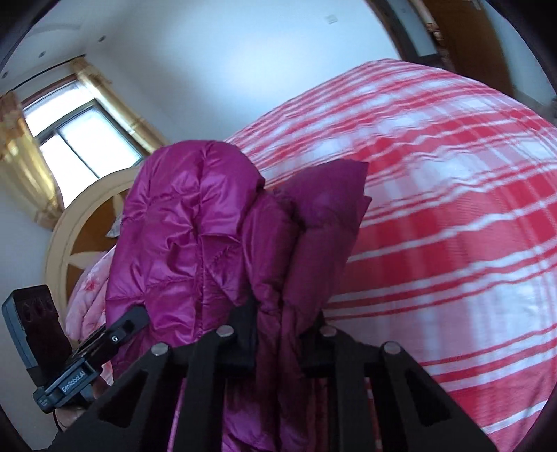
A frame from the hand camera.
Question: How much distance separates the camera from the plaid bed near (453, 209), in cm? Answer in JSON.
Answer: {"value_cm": 14.8}

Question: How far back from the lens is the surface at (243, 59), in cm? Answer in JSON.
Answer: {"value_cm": 158.1}

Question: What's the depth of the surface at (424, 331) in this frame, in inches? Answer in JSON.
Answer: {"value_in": 4.4}

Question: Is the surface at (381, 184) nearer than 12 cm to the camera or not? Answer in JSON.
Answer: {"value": false}

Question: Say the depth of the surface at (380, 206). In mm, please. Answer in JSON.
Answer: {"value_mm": 211}

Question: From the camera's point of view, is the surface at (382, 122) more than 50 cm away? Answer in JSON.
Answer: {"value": false}

